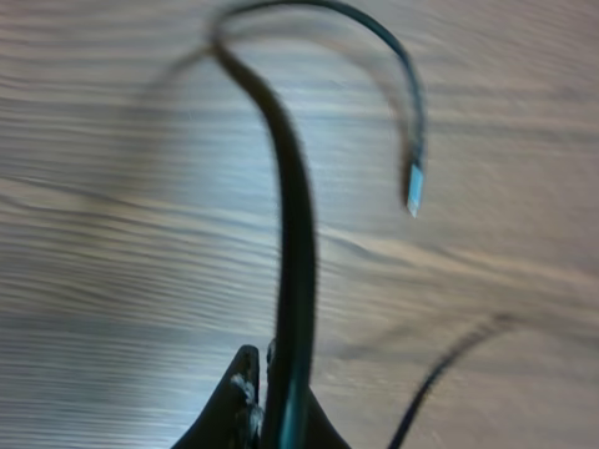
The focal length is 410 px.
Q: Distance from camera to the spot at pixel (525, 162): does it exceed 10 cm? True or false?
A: True.
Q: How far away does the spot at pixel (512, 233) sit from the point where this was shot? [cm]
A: 28.6
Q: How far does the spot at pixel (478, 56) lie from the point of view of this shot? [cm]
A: 26.4
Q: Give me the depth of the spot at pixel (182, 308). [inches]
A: 9.0
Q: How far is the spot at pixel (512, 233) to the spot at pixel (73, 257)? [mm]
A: 277
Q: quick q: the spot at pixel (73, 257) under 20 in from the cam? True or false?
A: True.
